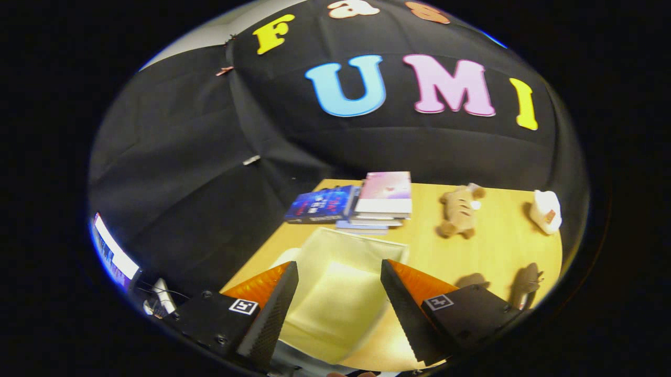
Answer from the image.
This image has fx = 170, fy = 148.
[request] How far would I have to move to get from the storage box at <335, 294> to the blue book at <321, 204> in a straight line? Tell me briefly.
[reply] About 34.6 centimetres apart.
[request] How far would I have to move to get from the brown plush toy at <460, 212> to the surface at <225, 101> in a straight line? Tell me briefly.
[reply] About 118.8 centimetres apart.
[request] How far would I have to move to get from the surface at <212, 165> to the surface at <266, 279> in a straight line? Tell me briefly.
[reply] About 85.3 centimetres apart.
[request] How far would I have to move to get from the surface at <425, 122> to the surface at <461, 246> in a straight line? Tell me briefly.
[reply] About 52.3 centimetres apart.
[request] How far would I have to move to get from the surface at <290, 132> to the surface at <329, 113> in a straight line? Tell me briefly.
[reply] About 25.6 centimetres apart.
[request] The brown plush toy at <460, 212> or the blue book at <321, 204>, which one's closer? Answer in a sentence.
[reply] The brown plush toy is closer to the camera.
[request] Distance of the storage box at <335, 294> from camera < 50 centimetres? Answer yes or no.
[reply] yes
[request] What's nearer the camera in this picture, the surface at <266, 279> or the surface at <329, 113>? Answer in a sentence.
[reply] The surface at <266, 279> is in front.
